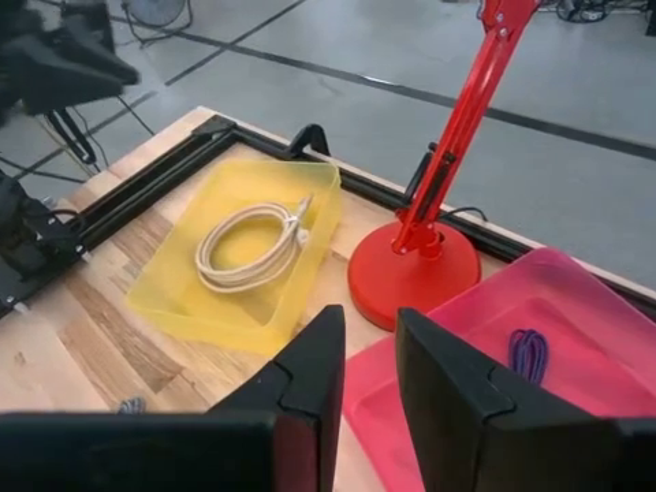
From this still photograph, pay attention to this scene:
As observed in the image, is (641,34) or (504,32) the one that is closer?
(504,32)

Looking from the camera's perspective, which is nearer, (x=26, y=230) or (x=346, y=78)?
(x=26, y=230)

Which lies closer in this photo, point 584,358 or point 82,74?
point 82,74

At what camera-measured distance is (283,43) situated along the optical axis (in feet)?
11.03

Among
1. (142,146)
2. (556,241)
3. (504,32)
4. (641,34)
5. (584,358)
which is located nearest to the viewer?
(504,32)

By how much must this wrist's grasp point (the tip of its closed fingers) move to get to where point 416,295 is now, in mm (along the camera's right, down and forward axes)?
(82, 33, 359)

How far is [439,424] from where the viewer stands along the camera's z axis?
0.248ft

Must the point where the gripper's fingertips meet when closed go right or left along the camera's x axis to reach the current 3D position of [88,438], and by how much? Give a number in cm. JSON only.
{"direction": "left", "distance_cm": 3.0}

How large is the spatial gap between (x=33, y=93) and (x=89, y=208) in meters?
0.40

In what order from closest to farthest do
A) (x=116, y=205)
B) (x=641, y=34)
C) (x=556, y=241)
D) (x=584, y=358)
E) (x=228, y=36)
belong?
(x=584, y=358) → (x=116, y=205) → (x=556, y=241) → (x=641, y=34) → (x=228, y=36)

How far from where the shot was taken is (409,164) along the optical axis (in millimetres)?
2071

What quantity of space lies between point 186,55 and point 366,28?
147.1 cm

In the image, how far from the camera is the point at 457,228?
0.53 metres

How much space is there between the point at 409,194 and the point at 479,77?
124 millimetres

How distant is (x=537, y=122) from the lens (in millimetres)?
2031

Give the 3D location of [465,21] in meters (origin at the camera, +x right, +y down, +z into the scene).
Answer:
(0.914, -1.494, 2.944)

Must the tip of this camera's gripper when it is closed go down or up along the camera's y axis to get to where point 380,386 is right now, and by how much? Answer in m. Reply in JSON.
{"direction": "down", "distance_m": 0.118}

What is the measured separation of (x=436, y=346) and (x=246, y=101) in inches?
117.99

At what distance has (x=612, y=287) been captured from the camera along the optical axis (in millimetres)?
441

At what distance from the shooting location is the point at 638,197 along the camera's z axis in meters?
1.61

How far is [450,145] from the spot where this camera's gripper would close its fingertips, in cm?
34.5

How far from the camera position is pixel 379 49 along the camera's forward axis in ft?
9.68

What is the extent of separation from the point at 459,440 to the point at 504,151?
2078 mm

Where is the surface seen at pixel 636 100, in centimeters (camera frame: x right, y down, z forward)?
(138.6, -65.4, 197.7)

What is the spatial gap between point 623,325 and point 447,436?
396 millimetres

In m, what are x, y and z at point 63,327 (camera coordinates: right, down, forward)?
(-0.349, 0.107, 0.584)

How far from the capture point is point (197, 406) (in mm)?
466
